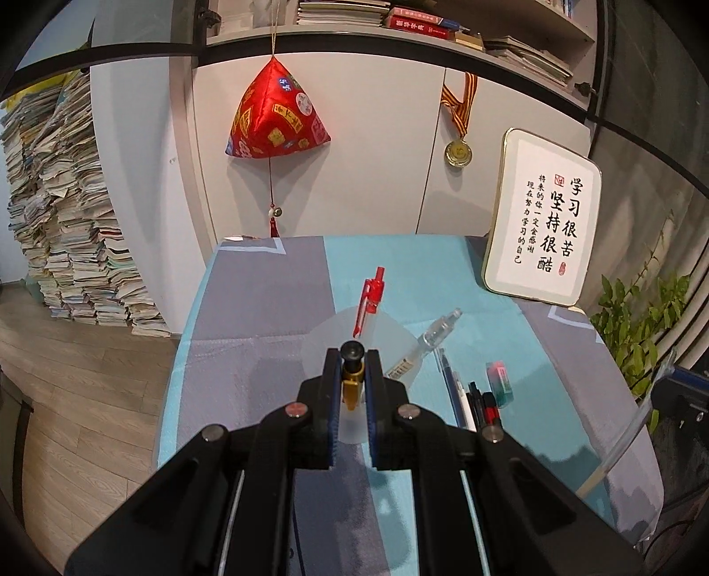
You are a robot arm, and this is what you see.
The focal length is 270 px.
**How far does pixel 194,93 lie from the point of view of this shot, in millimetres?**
Roughly 374 millimetres.

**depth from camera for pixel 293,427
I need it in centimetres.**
Close to 7.3 centimetres.

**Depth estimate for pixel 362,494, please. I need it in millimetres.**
172 millimetres, roughly.

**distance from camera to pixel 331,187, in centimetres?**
About 58.4 centimetres from the camera.

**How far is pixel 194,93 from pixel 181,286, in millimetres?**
approx 497 millimetres

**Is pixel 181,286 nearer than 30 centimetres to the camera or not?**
No.

